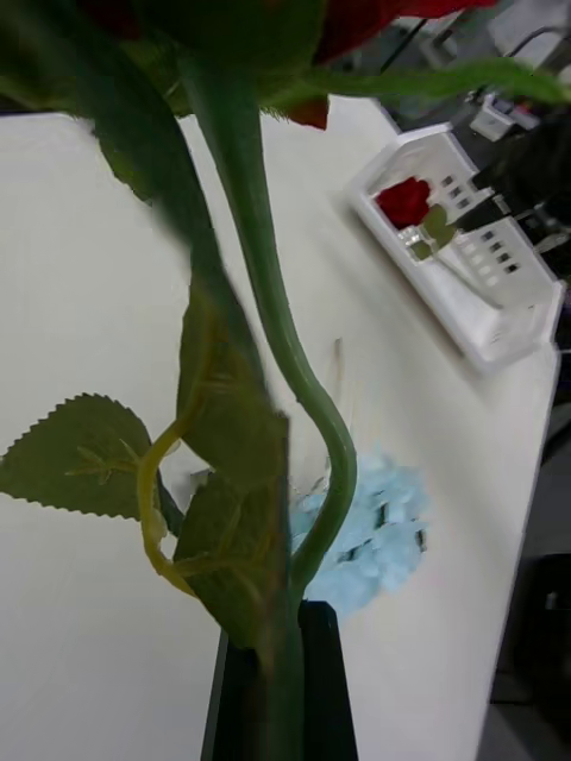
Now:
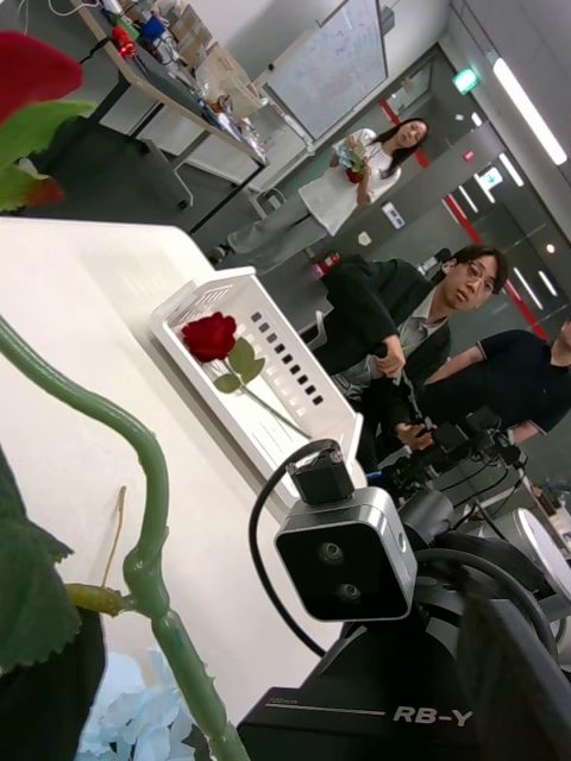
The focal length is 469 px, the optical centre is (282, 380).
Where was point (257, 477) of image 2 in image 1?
[448, 343]
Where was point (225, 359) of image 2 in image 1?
[418, 226]
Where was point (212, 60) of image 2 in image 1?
out of view
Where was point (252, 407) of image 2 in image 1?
[443, 274]
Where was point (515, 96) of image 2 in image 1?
out of view
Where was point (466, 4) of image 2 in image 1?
out of view
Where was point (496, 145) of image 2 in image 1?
out of view
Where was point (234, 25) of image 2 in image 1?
out of view
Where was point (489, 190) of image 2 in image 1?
out of view
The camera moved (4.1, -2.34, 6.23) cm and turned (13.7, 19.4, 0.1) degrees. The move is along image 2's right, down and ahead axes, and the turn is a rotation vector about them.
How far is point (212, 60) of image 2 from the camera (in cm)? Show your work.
Same point in image 1: out of view, so can't triangulate
Depth by eye ≈ 243.9 cm
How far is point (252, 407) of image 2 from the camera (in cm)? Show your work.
Same point in image 1: (443, 274)
Lens distortion: small
Without the rotation = (443, 274) rotated by (-13.7, -19.4, -0.1) degrees = (276, 391)
Parallax in x = 276 - 252 = 24 px
Pixels from centre = 276 - 282 = -6 px
Depth = (focal length * move right - pixels from centre * move ahead) / parallax = (469 * 4.1 - (-6) * 6.23) / 24 = (1922.9 - (-37.38)) / 24 = 1960.28 / 24 = 81.7 cm
